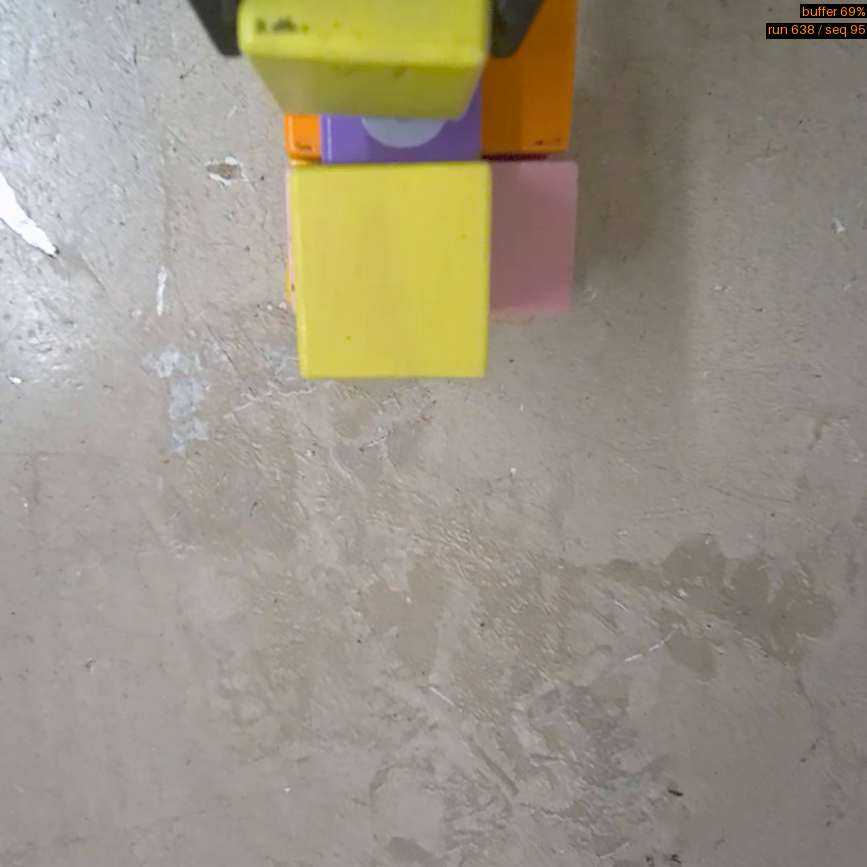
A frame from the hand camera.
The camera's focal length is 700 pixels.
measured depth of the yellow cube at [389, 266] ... 4.1 in
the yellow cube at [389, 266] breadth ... 1.2 in
